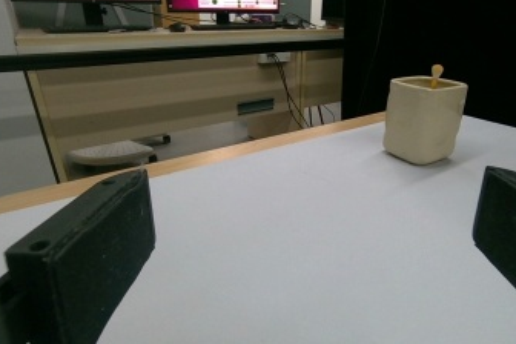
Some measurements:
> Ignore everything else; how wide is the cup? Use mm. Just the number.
97
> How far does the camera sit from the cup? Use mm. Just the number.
427
